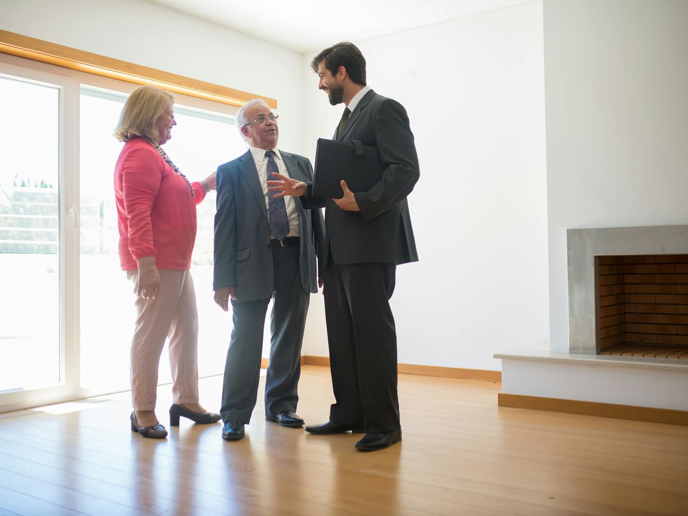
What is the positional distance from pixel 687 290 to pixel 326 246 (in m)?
2.27

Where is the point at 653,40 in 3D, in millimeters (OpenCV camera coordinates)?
(1594, -1123, 3254)

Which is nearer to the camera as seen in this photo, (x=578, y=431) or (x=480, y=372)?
(x=578, y=431)

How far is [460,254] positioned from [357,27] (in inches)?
74.0

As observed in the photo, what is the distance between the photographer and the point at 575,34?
347 cm

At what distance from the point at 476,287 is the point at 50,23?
10.3 ft

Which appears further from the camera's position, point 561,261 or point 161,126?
point 561,261

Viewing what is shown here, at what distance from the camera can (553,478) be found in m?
2.12

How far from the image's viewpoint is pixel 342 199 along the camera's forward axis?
2.43 m

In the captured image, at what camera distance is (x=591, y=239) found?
133 inches

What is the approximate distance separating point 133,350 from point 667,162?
2770 mm

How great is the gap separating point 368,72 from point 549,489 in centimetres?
376

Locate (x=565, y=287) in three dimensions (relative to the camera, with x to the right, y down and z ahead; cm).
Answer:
(125, 17, 354)

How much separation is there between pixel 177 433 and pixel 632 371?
7.24 ft

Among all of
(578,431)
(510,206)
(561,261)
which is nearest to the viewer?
(578,431)

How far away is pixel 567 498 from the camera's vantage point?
1.91 m

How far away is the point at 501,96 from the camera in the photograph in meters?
4.35

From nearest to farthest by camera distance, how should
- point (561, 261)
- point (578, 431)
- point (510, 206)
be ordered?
point (578, 431)
point (561, 261)
point (510, 206)

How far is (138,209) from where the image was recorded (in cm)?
271

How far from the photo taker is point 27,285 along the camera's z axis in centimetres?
354

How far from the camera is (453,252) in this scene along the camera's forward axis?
4567 mm

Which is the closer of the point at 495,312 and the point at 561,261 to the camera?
the point at 561,261

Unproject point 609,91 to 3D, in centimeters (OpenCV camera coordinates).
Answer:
(142, -89, 338)
